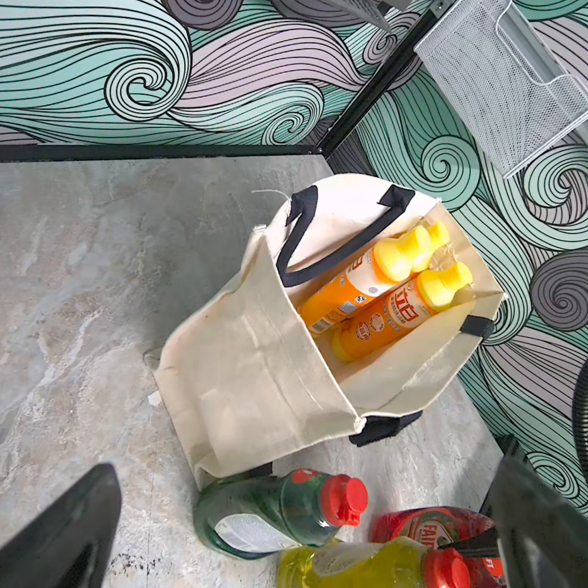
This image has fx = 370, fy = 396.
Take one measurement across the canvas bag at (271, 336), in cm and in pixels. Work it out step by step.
Real size ≈ 41.3 cm
Edge pixels: (157, 384), (476, 251)
Size in pixels = √((476 - 157)² + (384 - 251)²) = 346 px
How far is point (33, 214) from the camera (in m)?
0.43
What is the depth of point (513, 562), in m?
0.09
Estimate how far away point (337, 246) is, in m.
0.50
